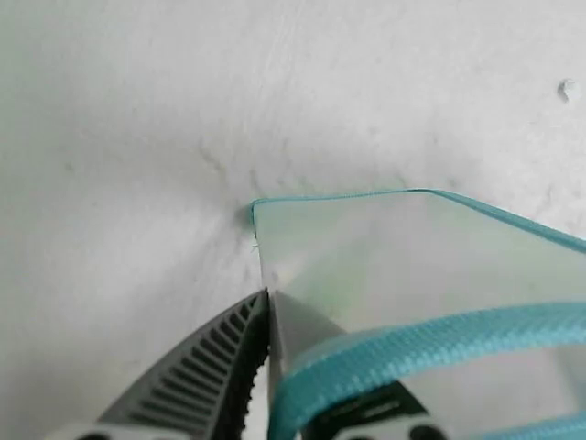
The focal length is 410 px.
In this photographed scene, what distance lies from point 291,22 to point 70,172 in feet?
0.60

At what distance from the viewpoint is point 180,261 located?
27.4 cm

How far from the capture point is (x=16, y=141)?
0.28 meters

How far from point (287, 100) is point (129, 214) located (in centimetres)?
13.1

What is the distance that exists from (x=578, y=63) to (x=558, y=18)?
0.04 metres

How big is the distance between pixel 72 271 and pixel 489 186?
282 millimetres

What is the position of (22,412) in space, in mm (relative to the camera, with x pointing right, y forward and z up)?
(-174, 265, -123)

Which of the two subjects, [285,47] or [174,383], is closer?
[174,383]

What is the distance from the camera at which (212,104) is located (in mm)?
284

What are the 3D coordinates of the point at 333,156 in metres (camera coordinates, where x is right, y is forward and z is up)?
(0.028, 0.280, 0.045)

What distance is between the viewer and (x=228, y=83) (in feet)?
0.94

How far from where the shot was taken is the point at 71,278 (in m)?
0.27

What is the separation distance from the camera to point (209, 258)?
0.899 feet

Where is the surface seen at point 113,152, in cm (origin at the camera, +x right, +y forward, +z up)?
(-12.1, 28.1, 4.7)

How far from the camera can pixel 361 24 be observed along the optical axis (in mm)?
289

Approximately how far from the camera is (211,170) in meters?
0.28

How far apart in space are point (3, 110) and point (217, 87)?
148 millimetres

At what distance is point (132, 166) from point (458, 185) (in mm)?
220

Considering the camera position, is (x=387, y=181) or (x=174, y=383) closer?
(x=174, y=383)

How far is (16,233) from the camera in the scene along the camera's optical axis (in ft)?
0.91
